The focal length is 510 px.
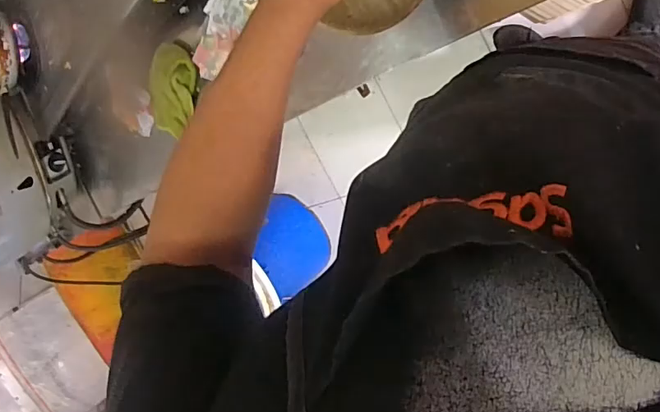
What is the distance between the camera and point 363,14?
476 millimetres

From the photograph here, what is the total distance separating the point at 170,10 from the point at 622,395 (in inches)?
29.08

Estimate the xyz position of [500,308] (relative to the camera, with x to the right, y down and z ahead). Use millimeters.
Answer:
(74, 47, 213)

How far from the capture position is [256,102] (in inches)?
14.54

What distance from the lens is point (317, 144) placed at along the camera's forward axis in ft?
5.936

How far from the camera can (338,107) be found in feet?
5.391

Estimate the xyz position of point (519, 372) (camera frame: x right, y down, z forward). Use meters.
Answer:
(0.073, 0.070, 0.187)

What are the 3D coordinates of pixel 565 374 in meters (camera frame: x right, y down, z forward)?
(0.090, 0.071, 0.179)

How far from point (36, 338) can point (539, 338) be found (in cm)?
310.2

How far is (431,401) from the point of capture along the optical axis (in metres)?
0.190

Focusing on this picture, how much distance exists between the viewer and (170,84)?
2.427 feet

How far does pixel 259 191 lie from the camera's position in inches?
15.18

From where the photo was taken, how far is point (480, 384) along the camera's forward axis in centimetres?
18.8

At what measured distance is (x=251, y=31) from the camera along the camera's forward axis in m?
0.385
